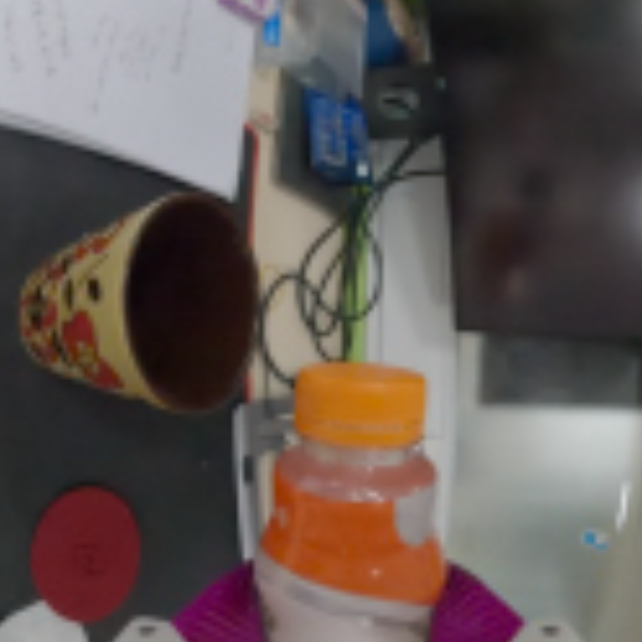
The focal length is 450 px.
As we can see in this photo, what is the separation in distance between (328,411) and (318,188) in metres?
0.438

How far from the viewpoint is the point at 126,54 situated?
231 millimetres

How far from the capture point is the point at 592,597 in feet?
1.470

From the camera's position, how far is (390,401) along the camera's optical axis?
10.4 cm

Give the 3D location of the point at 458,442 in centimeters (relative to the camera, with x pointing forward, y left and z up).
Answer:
(54.7, -17.6, -15.4)

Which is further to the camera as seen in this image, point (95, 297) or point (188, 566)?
point (188, 566)

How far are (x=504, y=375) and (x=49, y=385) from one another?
0.493m

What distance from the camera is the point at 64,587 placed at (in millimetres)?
194

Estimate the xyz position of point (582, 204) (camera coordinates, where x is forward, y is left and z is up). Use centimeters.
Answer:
(40.2, -26.6, 12.9)

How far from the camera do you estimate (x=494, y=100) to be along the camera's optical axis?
414 mm

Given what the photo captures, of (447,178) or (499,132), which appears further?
(447,178)

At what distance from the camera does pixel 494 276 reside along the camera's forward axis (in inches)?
18.19

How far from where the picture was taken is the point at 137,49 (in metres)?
0.239

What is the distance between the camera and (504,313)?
46.5cm

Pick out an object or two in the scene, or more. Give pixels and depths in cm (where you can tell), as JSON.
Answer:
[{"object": "patterned paper cup", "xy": [142, 302], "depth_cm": 24.5}, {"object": "small clear bottle", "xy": [349, 577]}]

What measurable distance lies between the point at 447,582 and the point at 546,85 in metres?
0.470

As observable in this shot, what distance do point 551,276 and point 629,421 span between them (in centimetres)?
22.0

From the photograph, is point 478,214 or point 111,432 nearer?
point 111,432
